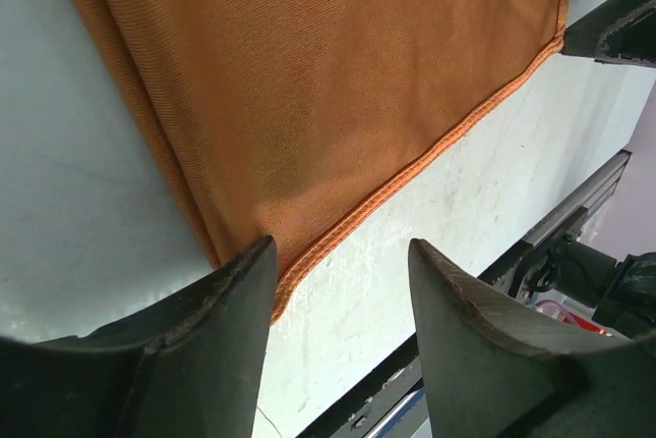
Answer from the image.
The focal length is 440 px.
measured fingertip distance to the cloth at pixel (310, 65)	6 centimetres
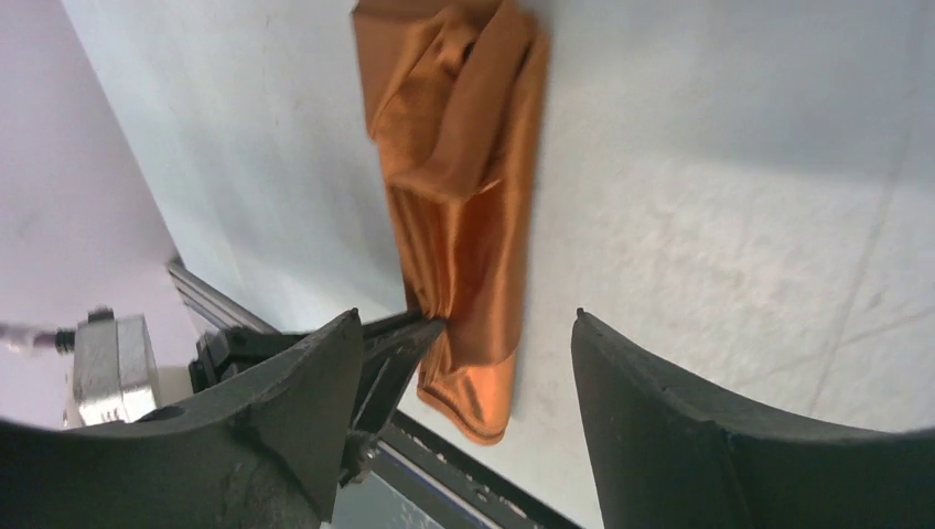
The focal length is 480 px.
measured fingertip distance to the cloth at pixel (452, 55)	10 centimetres
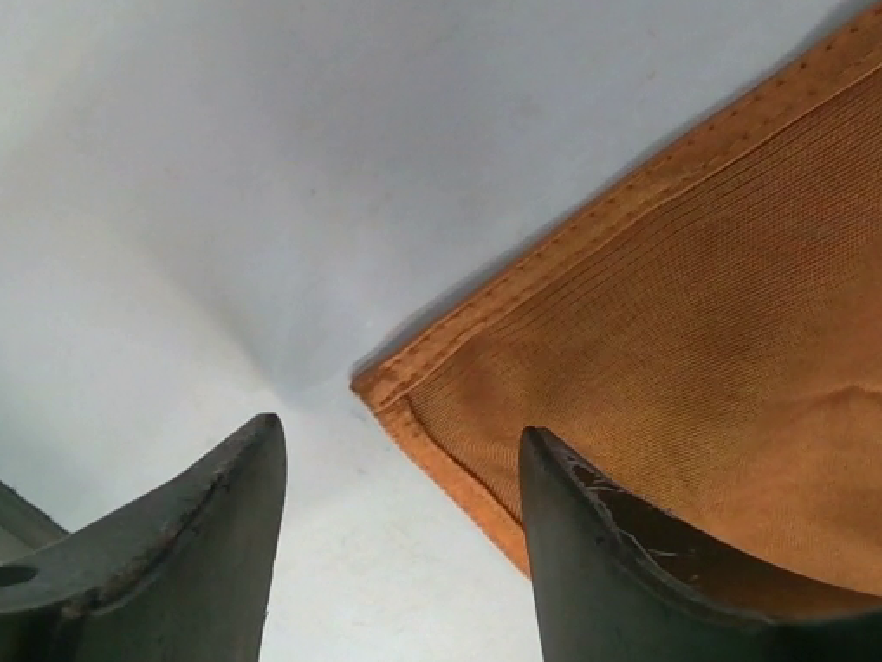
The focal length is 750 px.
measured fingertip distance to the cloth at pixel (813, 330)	8 centimetres
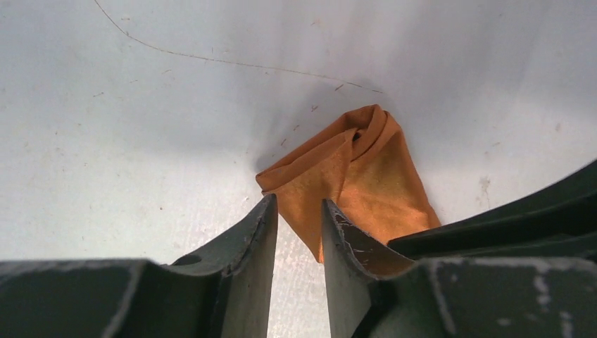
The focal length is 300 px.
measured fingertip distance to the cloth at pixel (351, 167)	4 centimetres
